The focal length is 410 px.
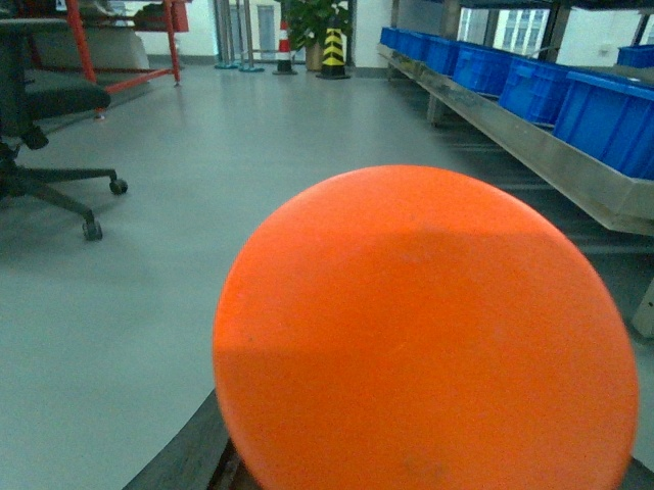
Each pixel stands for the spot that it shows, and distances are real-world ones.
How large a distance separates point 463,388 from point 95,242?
142.9 centimetres

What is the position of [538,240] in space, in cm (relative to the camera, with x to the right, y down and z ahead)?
(3.8, -0.2, 7.6)

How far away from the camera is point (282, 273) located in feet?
0.250

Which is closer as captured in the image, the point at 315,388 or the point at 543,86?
the point at 315,388

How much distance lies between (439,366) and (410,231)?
25 millimetres

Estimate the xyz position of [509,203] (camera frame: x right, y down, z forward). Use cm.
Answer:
(3.6, -1.0, 8.3)

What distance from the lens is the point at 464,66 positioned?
1705 mm

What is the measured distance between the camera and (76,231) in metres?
1.334

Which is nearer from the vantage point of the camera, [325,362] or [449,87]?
[325,362]

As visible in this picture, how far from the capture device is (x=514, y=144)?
4.014 feet

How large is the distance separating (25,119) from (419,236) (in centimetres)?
137.3

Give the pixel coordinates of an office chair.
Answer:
[41,112]

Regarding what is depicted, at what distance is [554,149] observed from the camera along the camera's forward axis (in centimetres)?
102.2

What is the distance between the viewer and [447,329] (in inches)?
2.71

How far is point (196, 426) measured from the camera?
0.081 m

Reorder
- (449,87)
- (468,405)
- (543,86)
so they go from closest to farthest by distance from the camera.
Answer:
(468,405) < (543,86) < (449,87)

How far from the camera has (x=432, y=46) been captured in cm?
217.6

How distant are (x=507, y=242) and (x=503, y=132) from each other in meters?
1.378
